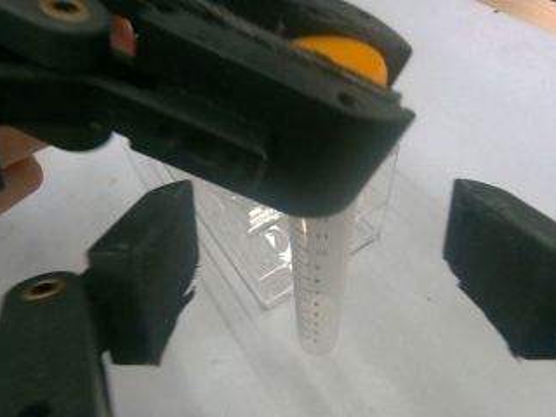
From the viewpoint, the spot at pixel <370, 258> is farther than the spot at pixel <65, 324> by approximately 13.7 cm.
From the viewpoint of this photo, the spot at pixel <174, 258> is 10.2 cm away.
The distance separating the spot at pixel <70, 357> and the spot at pixel <416, 179> is roughly 22.0 cm.
The spot at pixel <82, 240> and the spot at pixel <174, 258> are 15.9 cm apart.
